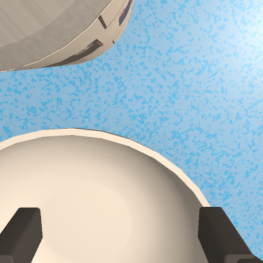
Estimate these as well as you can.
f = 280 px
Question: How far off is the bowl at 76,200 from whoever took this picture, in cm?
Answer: It's 17.6 cm away.

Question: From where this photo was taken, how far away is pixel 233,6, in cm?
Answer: About 15.4 cm from the camera.

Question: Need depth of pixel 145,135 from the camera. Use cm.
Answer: About 17.1 cm from the camera.

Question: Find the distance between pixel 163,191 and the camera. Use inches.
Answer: That's 6.4 in.

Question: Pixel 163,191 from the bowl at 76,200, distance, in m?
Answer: 0.055 m

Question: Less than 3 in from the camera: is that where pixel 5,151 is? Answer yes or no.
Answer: no

